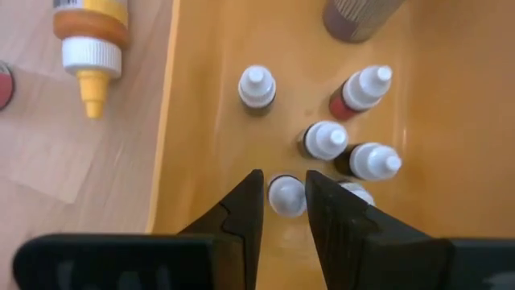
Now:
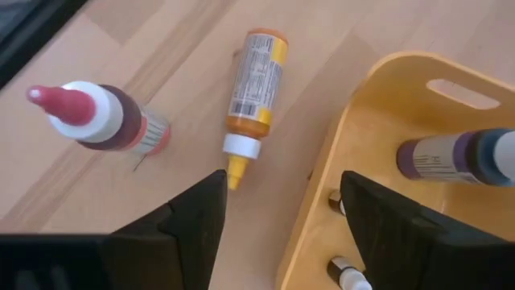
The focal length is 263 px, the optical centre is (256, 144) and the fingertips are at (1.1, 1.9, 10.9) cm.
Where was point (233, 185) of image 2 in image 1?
[93, 111]
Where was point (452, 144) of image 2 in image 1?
out of view
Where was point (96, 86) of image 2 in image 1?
out of view
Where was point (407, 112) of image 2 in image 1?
out of view
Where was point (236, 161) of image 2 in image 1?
[86, 78]
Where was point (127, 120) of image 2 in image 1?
out of view
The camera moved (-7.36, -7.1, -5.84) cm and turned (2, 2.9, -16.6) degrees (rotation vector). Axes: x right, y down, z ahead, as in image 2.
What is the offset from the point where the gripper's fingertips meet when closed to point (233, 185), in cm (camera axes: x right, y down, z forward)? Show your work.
Match in image 1: (93, 111)
Lens distortion: small
With the camera's turn undone = (93, 111) rotated by (-2, -2.9, 16.6) degrees = (91, 71)
Shift in x = 91 − 233 = -142 px
Pixels from centre = 91 − 256 = -165 px
Depth = (focal length × move right − pixels from centre × move ahead) / shift = (263 × (-7.36) − (-165) × (-5.84)) / (-142) = (-1935.68 − 963.6) / (-142) = -2899.28 / (-142) = 20.4 cm
Right of the camera = (x − centre x) × depth / focal length = (233 − 256) × 20.4 / 263 = -1.8 cm
Down from the camera = (y − centre y) × depth / focal length = (185 − 144) × 20.4 / 263 = 3.2 cm
From the fingertips = (right, down, depth) − fingertips = (-1.8, 3.2, 20.4) − (1.1, 1.9, 10.9) = (-2.9, 1.3, 9.5) cm
Would the fingertips close on that exact spot? no
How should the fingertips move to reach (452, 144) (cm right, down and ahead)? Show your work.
Match in image 1: out of view, so can't triangulate
Depth ≈ 17.6 cm
Right of the camera ≈ 13.3 cm
Down from the camera ≈ 0.0 cm
From the fingertips = (right, down, depth) − fingertips = (13.3, 0.0, 17.6) − (1.1, 1.9, 10.9) = (12.2, -1.9, 6.7) cm
Would the fingertips close on that exact spot? no
